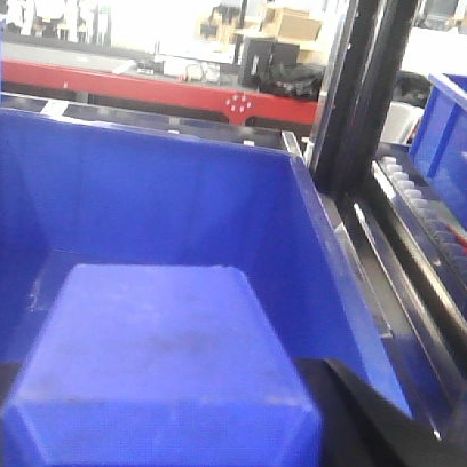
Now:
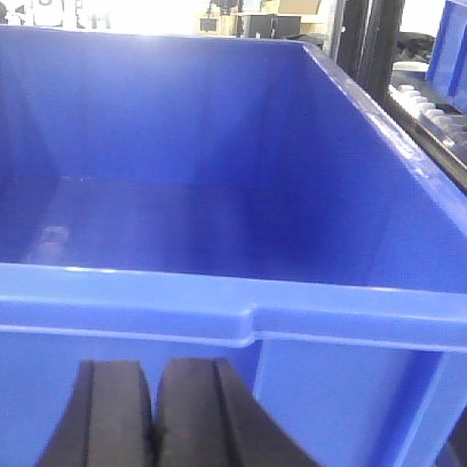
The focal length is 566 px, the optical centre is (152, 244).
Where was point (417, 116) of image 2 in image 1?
[393, 199]
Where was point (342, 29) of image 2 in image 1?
[333, 106]
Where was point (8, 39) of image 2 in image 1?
[11, 125]
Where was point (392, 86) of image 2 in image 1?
[375, 162]
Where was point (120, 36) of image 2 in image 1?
[118, 131]
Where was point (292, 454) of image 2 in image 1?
on the gripper
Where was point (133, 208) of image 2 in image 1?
hidden
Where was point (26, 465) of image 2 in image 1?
out of view
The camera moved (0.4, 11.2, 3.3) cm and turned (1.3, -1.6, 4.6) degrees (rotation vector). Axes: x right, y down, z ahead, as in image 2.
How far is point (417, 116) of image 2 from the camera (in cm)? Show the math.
Match in image 1: (393, 199)
Lens distortion: small
Without the rotation = (393, 199) rotated by (-1.3, 1.6, -4.6) degrees = (407, 191)
Parallax in y = 191 − 116 = 75 px
Pixels from centre = 191 − 244 = -53 px
Depth = (focal length × move down − pixels from centre × move ahead) ÷ parallax = (566 × 11.2 − (-53) × 3.3) ÷ 75 = (6339.2 − (-174.9)) ÷ 75 = 6514.1 ÷ 75 = 86.9 cm
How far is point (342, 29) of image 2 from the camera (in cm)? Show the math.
Match in image 1: (333, 106)
Lens distortion: small
Without the rotation = (333, 106) rotated by (-1.3, 1.6, -4.6) degrees = (338, 104)
Parallax in y = 104 − 29 = 75 px
Pixels from centre = 104 − 244 = -140 px
Depth = (focal length × move down − pixels from centre × move ahead) ÷ parallax = (566 × 11.2 − (-140) × 3.3) ÷ 75 = (6339.2 − (-462)) ÷ 75 = 6801.2 ÷ 75 = 90.7 cm
